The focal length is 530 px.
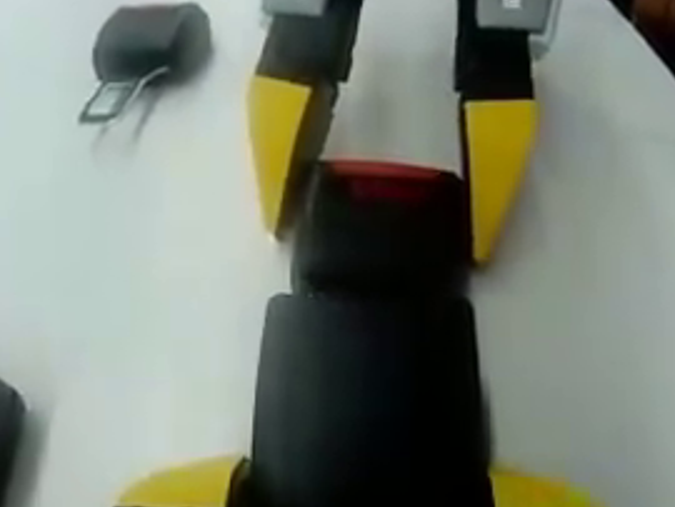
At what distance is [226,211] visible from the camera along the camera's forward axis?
185 millimetres

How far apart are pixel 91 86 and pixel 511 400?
0.236 m

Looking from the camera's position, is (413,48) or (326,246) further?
(413,48)

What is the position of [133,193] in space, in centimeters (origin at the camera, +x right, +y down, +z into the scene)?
(-7.8, -2.2, 19.1)

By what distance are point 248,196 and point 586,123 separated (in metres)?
0.154

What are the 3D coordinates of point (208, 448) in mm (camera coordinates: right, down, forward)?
(-35, 53, 133)

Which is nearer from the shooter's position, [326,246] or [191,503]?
[191,503]

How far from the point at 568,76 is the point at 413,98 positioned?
0.090 meters

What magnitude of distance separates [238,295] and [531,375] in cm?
9.2

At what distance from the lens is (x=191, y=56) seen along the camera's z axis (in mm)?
238

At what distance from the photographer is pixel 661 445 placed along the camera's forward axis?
0.420 ft

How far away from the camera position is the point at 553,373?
0.477 ft

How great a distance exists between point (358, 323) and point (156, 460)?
0.068 meters

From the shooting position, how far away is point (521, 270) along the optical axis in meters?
0.169

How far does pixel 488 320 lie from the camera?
15.7cm

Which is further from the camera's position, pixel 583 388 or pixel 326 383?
pixel 583 388

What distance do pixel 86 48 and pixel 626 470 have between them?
320 mm

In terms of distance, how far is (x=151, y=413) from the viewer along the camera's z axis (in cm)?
13.8

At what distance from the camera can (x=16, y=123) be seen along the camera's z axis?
0.728 ft

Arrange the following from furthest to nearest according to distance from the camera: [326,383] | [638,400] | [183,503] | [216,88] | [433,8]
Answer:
[433,8]
[216,88]
[638,400]
[326,383]
[183,503]

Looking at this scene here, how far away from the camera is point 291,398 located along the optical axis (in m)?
0.110

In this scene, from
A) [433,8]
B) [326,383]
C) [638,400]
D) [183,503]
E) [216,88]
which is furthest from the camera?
[433,8]

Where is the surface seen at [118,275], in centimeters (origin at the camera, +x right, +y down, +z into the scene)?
(-7.4, 0.8, 16.8)
